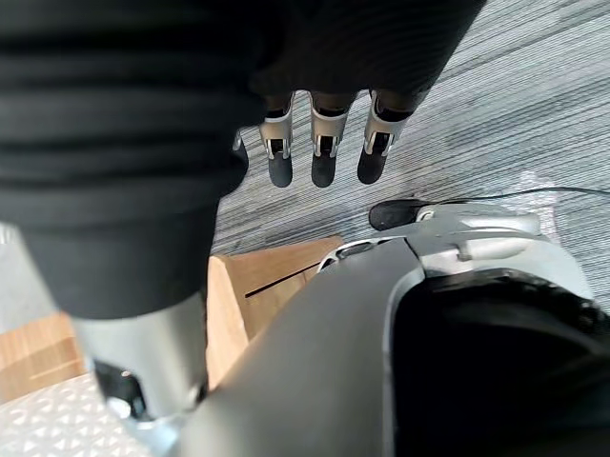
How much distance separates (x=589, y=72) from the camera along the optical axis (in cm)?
52.0

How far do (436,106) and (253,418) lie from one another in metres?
0.703

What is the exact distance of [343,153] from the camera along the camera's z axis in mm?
689

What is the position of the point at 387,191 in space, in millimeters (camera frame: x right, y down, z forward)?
(206, -110, 659)

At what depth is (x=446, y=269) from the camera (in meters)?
0.133

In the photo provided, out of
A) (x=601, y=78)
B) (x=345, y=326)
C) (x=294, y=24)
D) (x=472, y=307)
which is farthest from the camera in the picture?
(x=601, y=78)

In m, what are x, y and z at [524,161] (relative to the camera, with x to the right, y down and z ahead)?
(0.450, -0.156, 0.568)

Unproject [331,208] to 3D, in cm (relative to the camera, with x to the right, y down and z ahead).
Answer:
(8.4, -7.6, 70.9)

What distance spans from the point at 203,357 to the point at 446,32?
0.104 m

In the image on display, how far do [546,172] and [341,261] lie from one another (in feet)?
2.104

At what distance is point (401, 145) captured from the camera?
0.641m

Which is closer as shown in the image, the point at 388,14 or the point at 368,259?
the point at 388,14

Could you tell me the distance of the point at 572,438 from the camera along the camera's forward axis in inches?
2.74

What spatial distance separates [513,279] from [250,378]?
4.50 inches

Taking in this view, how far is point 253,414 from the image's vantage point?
0.244 ft

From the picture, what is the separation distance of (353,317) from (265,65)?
2.91 inches

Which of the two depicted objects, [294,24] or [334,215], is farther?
[334,215]

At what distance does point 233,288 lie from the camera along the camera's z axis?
27.4 centimetres

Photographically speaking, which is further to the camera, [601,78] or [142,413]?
[601,78]

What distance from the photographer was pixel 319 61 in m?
0.072

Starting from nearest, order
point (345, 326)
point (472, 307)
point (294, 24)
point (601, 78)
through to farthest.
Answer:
point (294, 24) → point (345, 326) → point (472, 307) → point (601, 78)

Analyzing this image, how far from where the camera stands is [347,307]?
9.5cm

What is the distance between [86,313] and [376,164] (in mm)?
149
